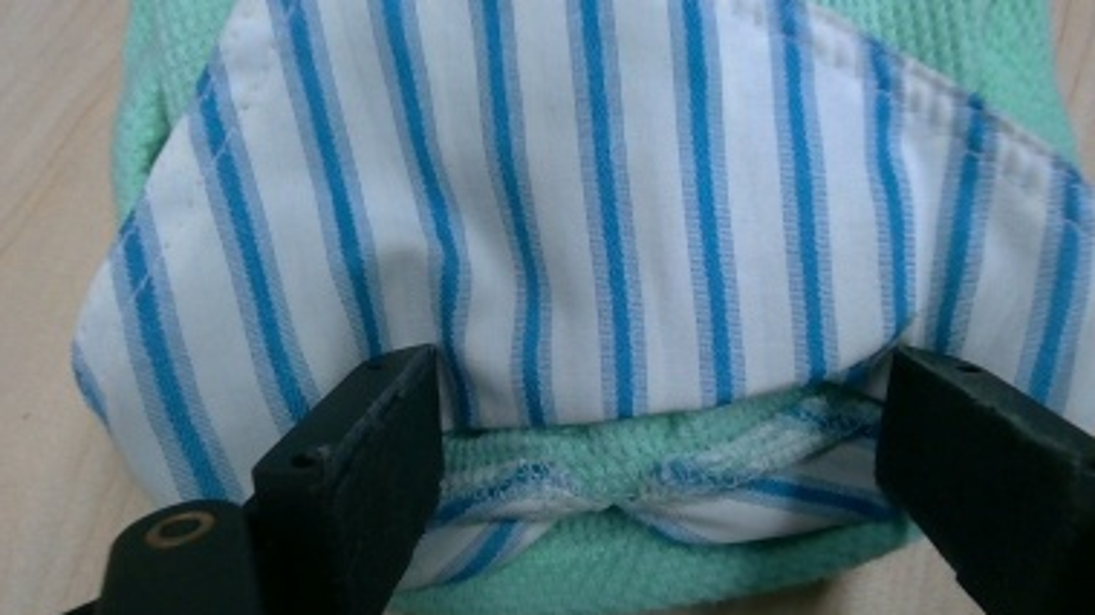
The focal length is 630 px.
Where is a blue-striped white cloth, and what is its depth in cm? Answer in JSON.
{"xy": [660, 197], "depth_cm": 8.9}
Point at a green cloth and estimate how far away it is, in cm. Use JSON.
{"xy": [599, 570], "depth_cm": 9.5}
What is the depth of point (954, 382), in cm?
7.8
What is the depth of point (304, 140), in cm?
8.9
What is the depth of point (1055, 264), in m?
0.090
